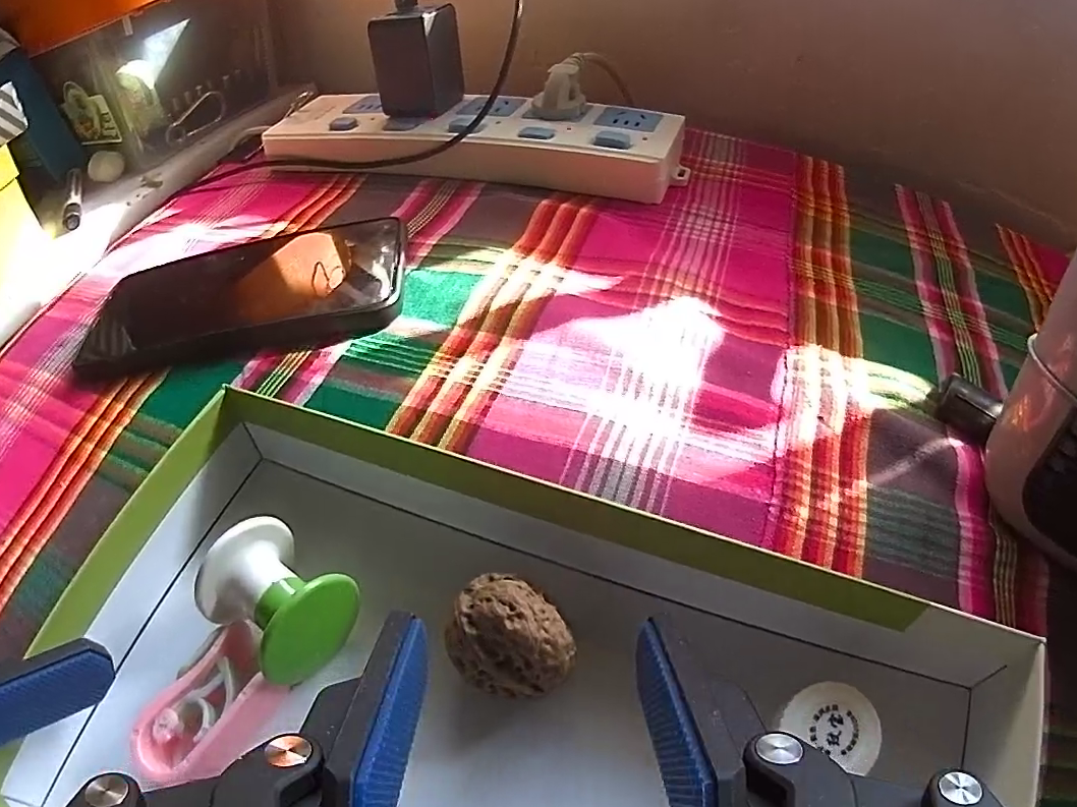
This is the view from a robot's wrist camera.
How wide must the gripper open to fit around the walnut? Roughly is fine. roughly 3 centimetres
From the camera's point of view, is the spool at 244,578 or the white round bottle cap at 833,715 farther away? the spool
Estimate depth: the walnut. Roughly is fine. roughly 13 centimetres
